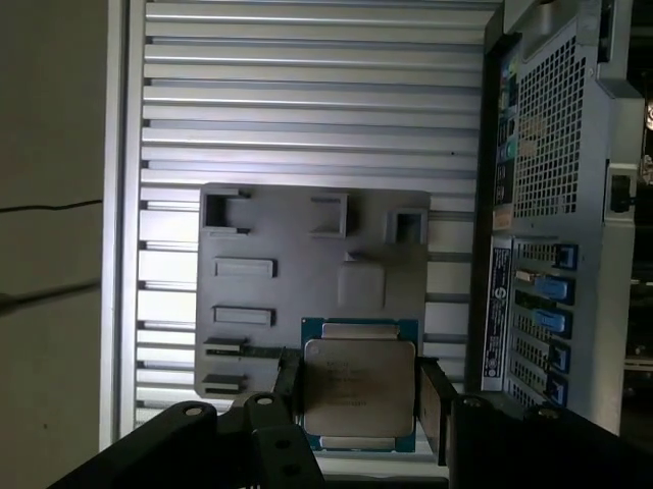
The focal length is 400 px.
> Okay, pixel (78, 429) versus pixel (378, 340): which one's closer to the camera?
pixel (378, 340)
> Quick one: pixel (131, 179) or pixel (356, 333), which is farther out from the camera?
pixel (131, 179)
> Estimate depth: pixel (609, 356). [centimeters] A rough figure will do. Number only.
21
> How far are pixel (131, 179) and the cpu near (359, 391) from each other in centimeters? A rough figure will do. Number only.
34
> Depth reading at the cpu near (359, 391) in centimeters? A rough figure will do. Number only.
16
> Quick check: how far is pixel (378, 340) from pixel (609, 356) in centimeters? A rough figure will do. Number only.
14
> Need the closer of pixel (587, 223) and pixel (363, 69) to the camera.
pixel (587, 223)
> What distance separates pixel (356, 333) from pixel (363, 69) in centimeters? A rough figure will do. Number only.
30
